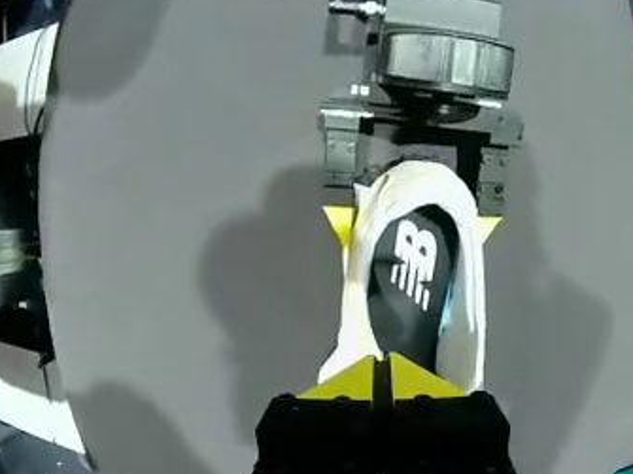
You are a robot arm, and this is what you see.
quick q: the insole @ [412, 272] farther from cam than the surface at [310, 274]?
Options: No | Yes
No
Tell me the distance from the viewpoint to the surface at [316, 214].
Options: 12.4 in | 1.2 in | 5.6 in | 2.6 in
12.4 in
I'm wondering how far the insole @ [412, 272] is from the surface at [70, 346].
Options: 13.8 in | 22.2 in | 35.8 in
13.8 in
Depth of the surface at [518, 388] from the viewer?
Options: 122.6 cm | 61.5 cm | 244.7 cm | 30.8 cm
30.8 cm
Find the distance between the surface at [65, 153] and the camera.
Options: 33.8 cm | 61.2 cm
33.8 cm
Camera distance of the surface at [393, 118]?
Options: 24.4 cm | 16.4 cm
24.4 cm
